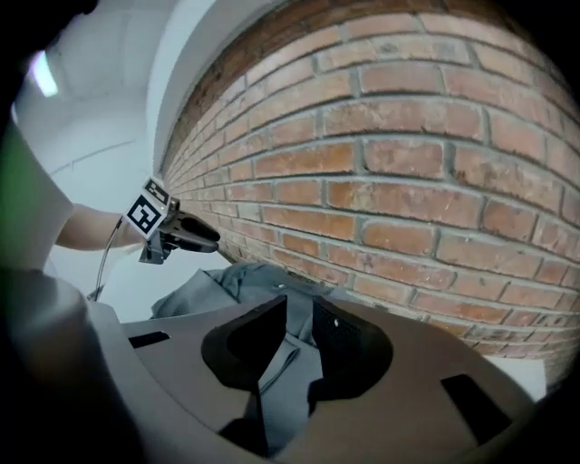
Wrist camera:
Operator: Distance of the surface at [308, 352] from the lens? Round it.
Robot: The depth is 15 cm.
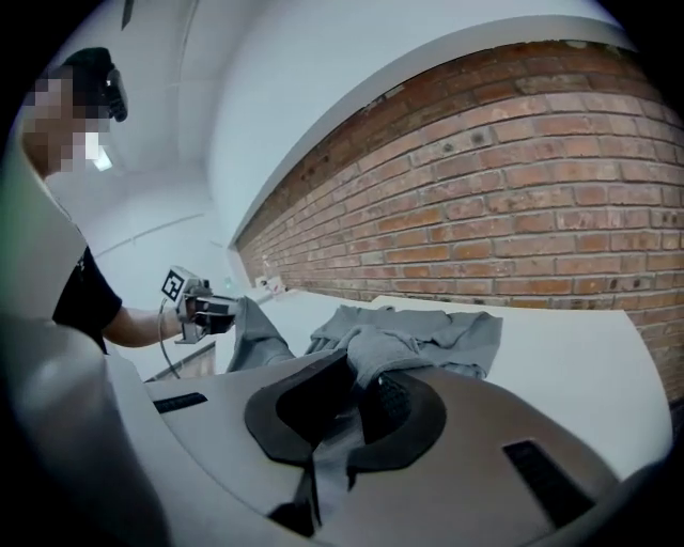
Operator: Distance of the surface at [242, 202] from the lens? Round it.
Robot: The depth is 108 cm.
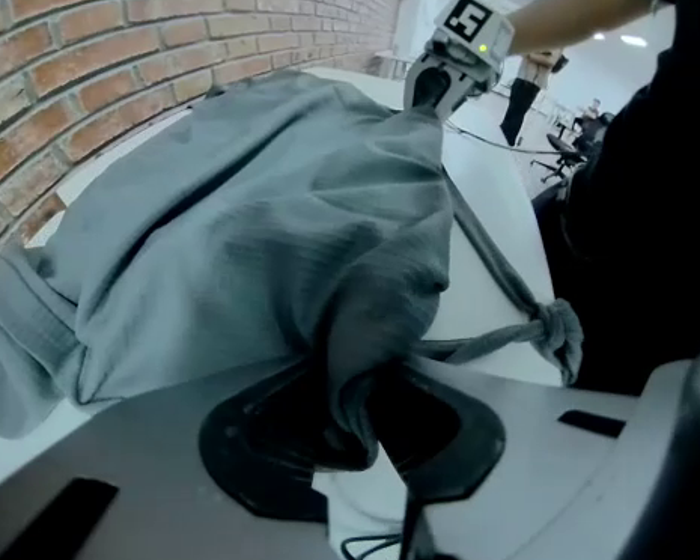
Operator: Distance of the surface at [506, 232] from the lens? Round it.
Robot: The depth is 20 cm.
